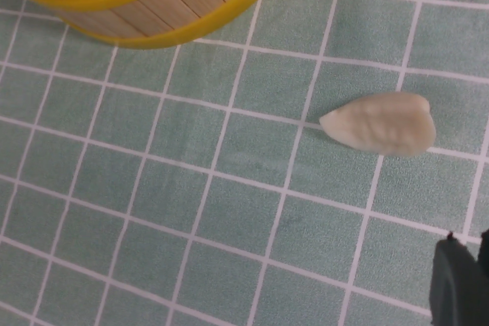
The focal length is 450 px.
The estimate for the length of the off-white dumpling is 5.9cm.
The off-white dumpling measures 3.2cm across.
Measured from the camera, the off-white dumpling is 22.8cm away.
